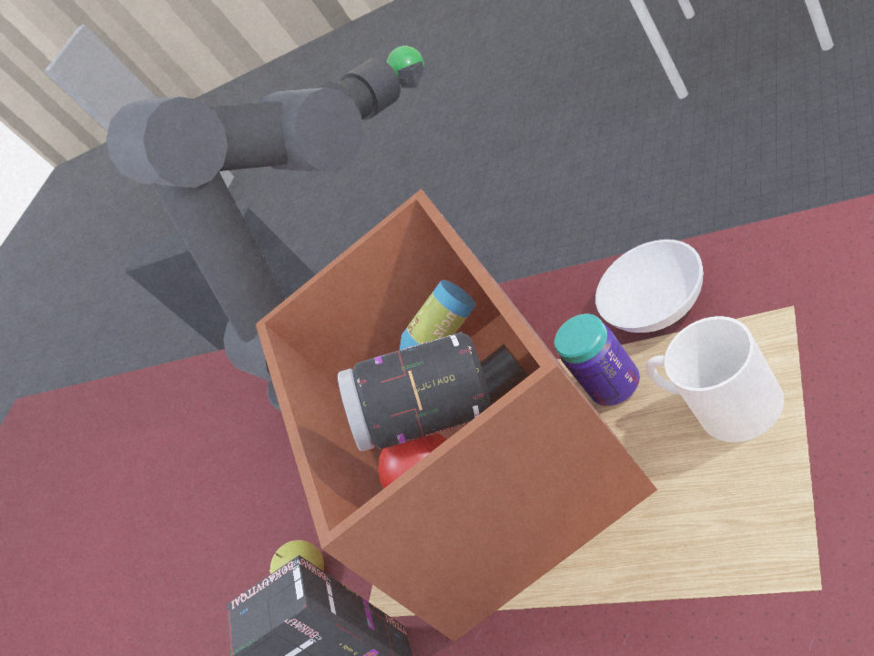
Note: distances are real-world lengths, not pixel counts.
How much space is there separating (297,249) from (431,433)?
240.1cm

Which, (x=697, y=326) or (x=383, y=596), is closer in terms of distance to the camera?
(x=697, y=326)

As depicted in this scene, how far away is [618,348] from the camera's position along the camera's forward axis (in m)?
0.927

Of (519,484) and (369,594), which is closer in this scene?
(519,484)

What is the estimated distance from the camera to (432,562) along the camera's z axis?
81.9 centimetres

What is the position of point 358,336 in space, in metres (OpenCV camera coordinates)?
(-0.100, 0.011, 1.107)

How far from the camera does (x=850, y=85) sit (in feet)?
6.870

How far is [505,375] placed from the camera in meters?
1.035

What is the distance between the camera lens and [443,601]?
0.855m

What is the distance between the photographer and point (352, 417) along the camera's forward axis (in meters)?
0.801

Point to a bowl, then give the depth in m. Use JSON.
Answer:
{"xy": [650, 286], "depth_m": 1.038}

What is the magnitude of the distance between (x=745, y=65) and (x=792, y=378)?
175.1 cm

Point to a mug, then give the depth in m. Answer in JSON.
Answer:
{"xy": [714, 363], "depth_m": 0.889}

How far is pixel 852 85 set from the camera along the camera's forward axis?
209.0cm

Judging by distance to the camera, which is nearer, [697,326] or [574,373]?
[697,326]

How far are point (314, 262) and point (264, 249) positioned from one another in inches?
33.64

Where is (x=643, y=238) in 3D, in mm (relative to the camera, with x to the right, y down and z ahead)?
(515, -224, 2174)

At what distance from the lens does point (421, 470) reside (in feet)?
2.467

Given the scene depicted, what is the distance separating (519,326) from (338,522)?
246mm
